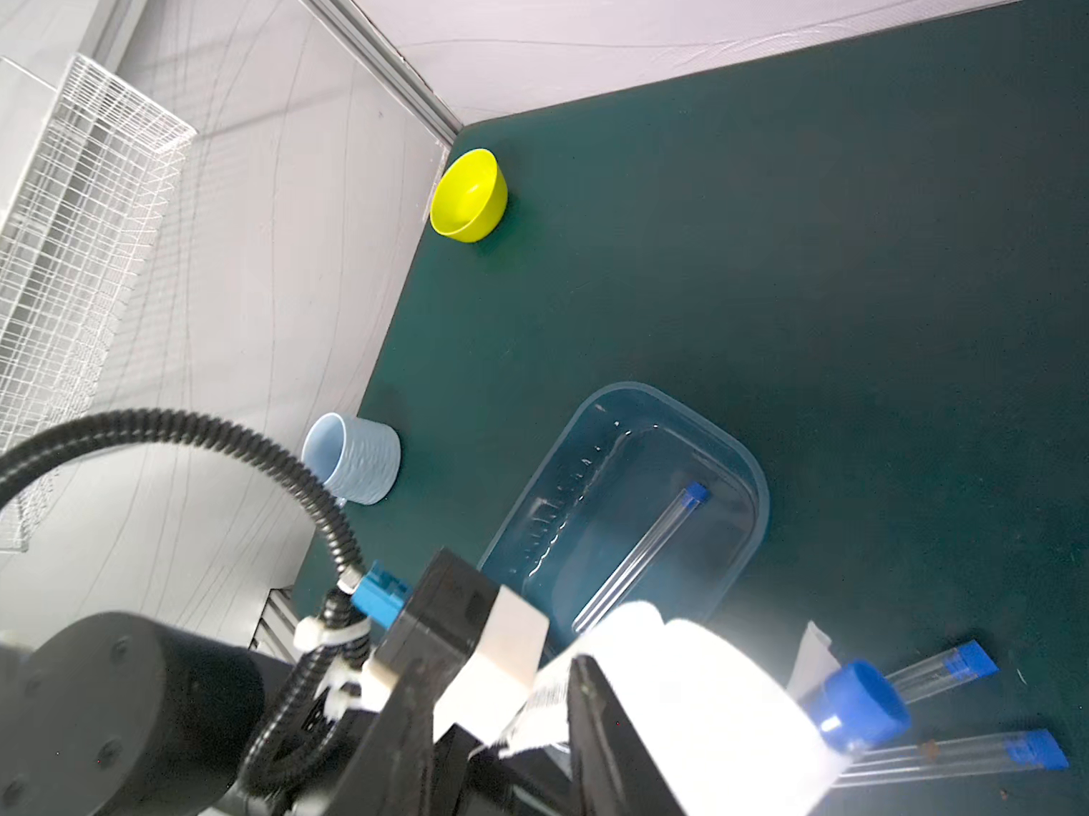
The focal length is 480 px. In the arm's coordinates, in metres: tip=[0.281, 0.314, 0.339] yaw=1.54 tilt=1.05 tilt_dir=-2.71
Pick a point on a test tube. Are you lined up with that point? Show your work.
Test tube: pixel (692, 496)
Going straight down, the gripper lands at: (782, 663)
Gap right in the image ≈ -0.036 m
Gap up in the image ≈ 0.111 m
Image right, in the arm's axes = (cos(yaw), sin(yaw)) = (cos(1.54), sin(1.54)) = (0.031, 1.000)
Image up, in the arm's axes = (-sin(yaw), cos(yaw)) = (-1.000, 0.031)
Move = gap right × image right + gap up × image up = -0.036 × (0.031, 1.000) + 0.111 × (-1.000, 0.031) = (-0.112, -0.033) m
Target = tip + move = (0.281, 0.314) + (-0.112, -0.033) = (0.169, 0.281) m
Length of the move = √((-0.112)² + (-0.033)²) = 0.117 m
Lined up (within 0.02 m)? 0.117 ≥ 0.02, so no
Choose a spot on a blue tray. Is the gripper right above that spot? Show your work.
Blue tray: pixel (635, 445)
Going straight down, the gripper lands at: (782, 663)
Gap right in the image ≈ -0.080 m
Gap up in the image ≈ 0.163 m
Image right, in the arm's axes = (cos(yaw), sin(yaw)) = (cos(1.54), sin(1.54)) = (0.031, 1.000)
Image up, in the arm's axes = (-sin(yaw), cos(yaw)) = (-1.000, 0.031)
Move = gap right × image right + gap up × image up = -0.080 × (0.031, 1.000) + 0.163 × (-1.000, 0.031) = (-0.165, -0.075) m
Target = tip + move = (0.281, 0.314) + (-0.165, -0.075) = (0.116, 0.239) m
Length of the move = √((-0.165)² + (-0.075)²) = 0.181 m
Lined up (within 0.02 m)? 0.181 ≥ 0.02, so no
